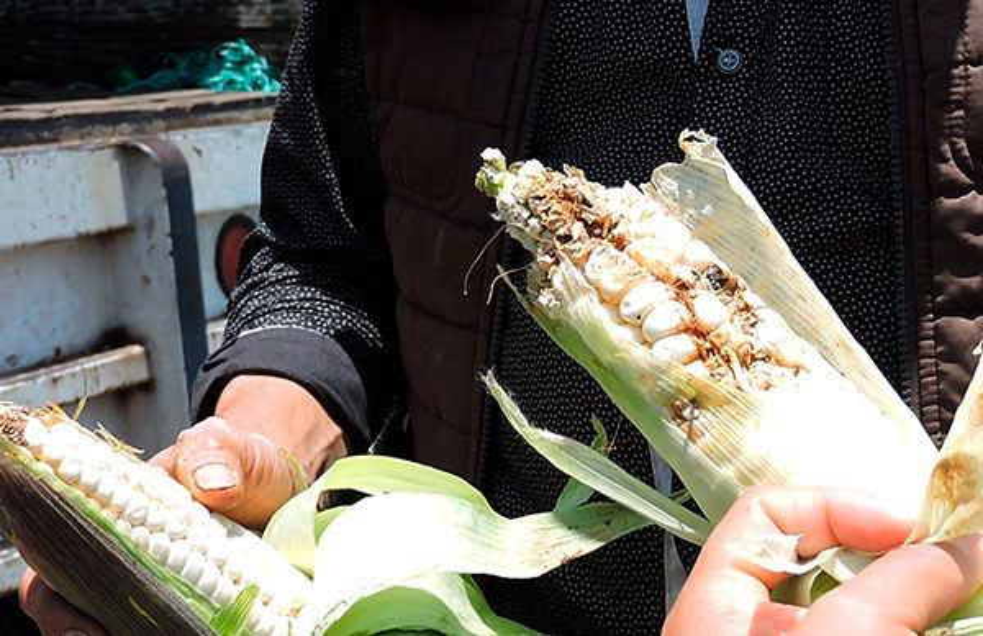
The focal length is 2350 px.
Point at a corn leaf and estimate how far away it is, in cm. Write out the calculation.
Position in the image: (448, 545)
Edge pixels: (317, 564), (644, 518)
Size in the image = √((644 − 317)² + (564 − 518)²) = 330 px
Real size ≈ 12.5 cm
Depth = focal length × real size ÷ size in the image = 2350 × 12.5 ÷ 330 = 89.0 cm
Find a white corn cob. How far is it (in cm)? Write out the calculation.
Position in the image: (705, 331)
Edge pixels: (485, 151), (915, 508)
Size in the image = √((915 − 485)² + (508 − 151)²) = 559 px
Real size ≈ 20.1 cm
Depth = focal length × real size ÷ size in the image = 2350 × 20.1 ÷ 559 = 84.5 cm
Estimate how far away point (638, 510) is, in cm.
86.7
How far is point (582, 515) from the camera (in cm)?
90.1
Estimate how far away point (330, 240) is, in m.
1.116
